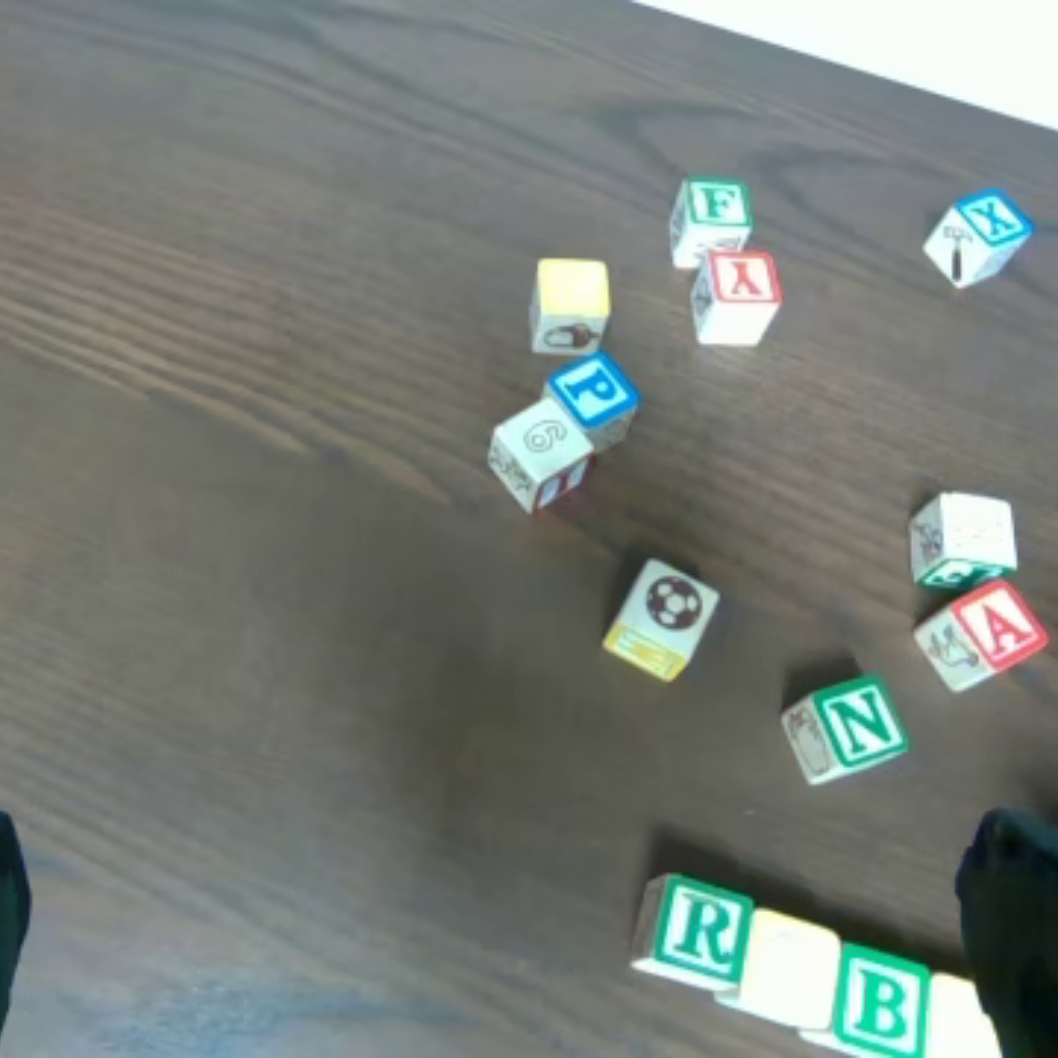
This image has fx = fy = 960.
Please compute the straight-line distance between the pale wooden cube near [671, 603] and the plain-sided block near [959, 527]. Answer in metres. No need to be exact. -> 0.13 metres
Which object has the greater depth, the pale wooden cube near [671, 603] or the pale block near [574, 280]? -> the pale block
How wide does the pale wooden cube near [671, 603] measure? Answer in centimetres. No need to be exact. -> 3 centimetres
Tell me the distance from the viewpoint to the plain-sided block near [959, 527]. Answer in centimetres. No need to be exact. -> 38 centimetres
